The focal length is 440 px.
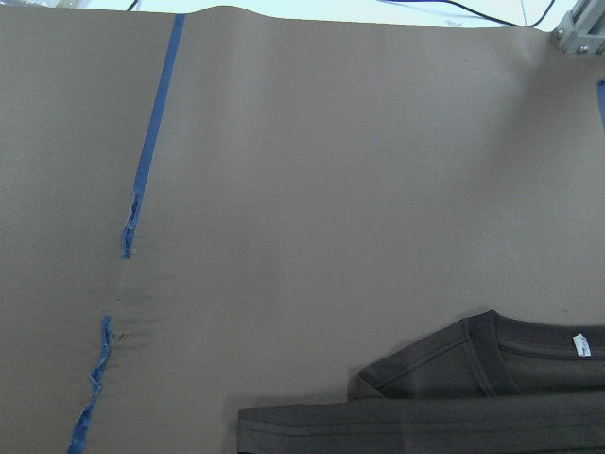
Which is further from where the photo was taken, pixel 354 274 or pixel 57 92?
pixel 57 92

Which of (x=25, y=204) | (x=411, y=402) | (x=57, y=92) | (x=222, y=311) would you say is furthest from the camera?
(x=57, y=92)

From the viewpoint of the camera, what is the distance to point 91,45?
41.9 cm

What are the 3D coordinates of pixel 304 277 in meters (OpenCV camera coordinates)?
(0.001, 0.036, 0.329)

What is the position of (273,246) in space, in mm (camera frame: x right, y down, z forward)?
(-23, 13, 339)

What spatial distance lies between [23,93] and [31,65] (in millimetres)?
32

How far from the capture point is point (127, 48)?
0.418m

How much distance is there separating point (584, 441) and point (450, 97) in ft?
0.933

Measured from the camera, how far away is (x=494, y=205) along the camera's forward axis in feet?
1.161

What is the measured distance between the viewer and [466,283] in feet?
1.076

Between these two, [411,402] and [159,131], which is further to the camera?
[159,131]

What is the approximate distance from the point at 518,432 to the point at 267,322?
18.1 cm

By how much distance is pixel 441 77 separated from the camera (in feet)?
1.329

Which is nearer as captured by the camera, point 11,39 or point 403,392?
point 403,392

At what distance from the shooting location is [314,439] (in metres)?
0.285

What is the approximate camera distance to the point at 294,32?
16.77 inches

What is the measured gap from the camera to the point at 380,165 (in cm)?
36.8

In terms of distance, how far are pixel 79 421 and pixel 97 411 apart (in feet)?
0.041

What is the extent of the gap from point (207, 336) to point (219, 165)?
14.0 centimetres

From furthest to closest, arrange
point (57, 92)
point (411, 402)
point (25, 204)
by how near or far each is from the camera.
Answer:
1. point (57, 92)
2. point (25, 204)
3. point (411, 402)

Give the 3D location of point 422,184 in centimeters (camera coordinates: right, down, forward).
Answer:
(9.8, -3.7, 36.1)

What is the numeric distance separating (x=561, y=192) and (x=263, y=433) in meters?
0.297

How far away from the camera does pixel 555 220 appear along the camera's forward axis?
1.145 ft
